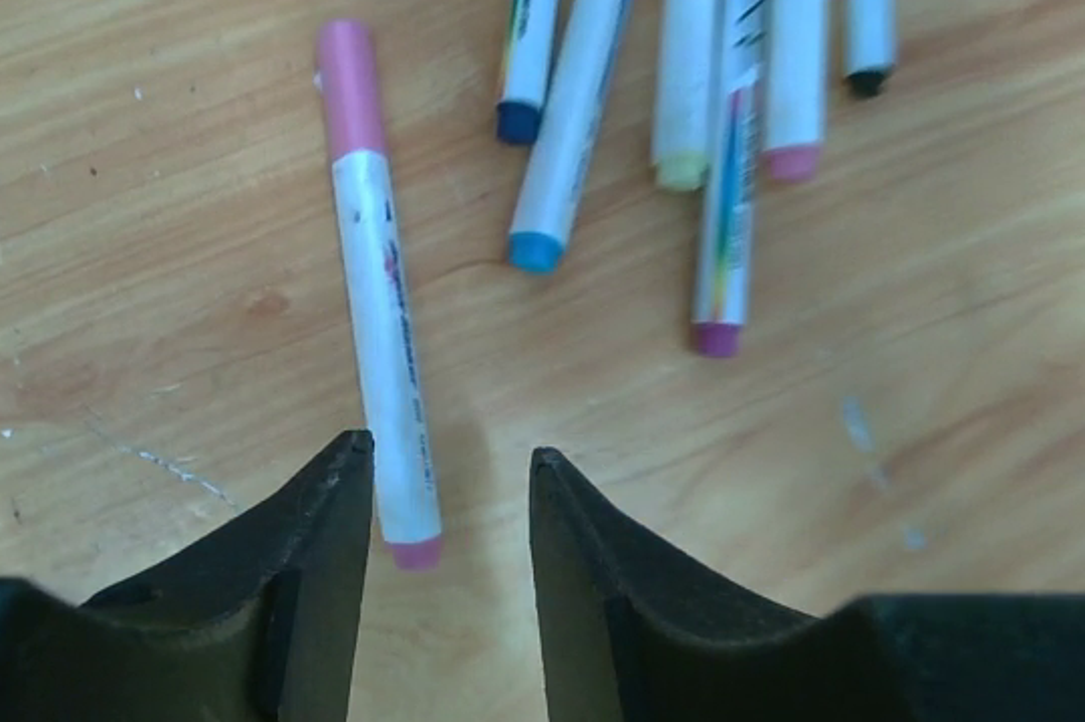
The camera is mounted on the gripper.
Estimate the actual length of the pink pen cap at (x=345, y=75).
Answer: Around 3.0cm.
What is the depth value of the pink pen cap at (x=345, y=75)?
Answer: Around 17.5cm.
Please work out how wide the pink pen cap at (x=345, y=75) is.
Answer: Around 1.2cm.
